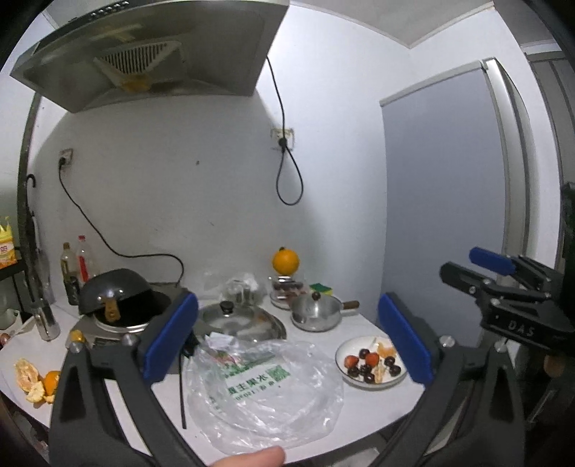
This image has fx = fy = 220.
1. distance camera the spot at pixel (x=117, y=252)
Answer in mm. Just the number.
697
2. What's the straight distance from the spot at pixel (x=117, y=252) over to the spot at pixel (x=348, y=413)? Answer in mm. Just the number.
932
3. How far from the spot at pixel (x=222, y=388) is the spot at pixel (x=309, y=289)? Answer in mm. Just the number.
622
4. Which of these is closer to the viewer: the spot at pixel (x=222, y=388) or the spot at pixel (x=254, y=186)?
spot at pixel (x=222, y=388)
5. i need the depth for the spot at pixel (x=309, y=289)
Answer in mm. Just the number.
915
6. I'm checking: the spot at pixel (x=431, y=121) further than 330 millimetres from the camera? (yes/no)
yes
